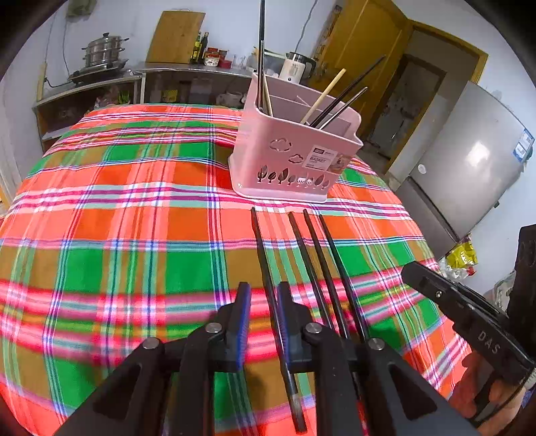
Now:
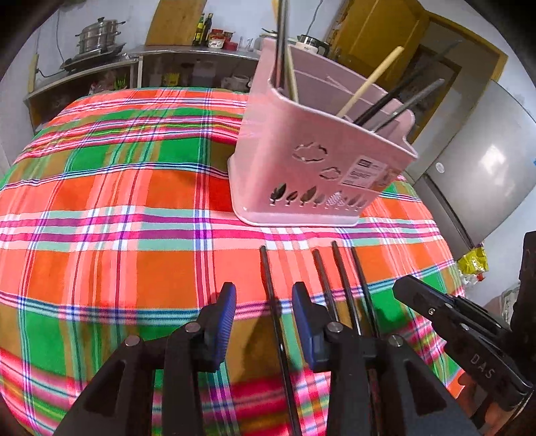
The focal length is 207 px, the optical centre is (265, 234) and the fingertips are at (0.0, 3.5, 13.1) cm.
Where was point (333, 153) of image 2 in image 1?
[295, 145]
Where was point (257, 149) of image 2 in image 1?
[248, 145]
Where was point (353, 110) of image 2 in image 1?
[311, 117]
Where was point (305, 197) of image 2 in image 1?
[281, 177]
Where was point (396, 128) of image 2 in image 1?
[349, 128]
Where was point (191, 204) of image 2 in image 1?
[204, 183]
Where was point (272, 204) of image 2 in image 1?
[258, 182]
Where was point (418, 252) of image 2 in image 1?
[383, 225]
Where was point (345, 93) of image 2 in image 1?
[306, 107]
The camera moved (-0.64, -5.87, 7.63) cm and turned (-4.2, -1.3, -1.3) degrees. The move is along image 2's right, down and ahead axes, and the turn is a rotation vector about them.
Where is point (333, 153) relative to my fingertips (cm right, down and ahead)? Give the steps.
In image 1: (295, 145)
Lens distortion: too large to triangulate
Depth by eye ≈ 12.9 cm
Right of the camera ≈ 4.6 cm
Down from the camera ≈ -5.6 cm
Offset = (right, down, depth) − fingertips = (4.6, -5.6, 12.9) − (0.0, 3.5, 13.1) = (4.6, -9.1, -0.2) cm
Would the fingertips close on that exact spot? no
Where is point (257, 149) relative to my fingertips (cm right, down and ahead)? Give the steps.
In image 1: (248, 145)
Lens distortion: too large to triangulate
Depth by eye ≈ 13.5 cm
Right of the camera ≈ -0.6 cm
Down from the camera ≈ -5.9 cm
Offset = (right, down, depth) − fingertips = (-0.6, -5.9, 13.5) − (0.0, 3.5, 13.1) = (-0.6, -9.4, 0.4) cm
Would the fingertips close on that exact spot? no
